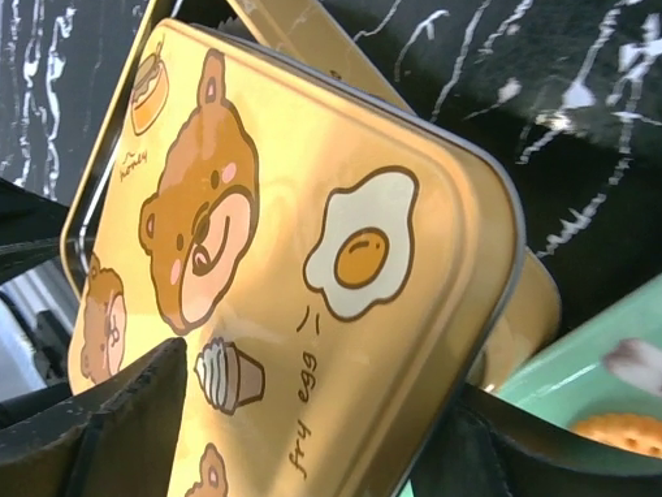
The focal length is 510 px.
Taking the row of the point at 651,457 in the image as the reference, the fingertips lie above it.
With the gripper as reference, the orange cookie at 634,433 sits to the right.
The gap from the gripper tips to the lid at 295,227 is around 4 cm.
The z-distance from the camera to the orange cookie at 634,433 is 14 cm.
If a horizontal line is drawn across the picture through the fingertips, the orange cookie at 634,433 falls below it.
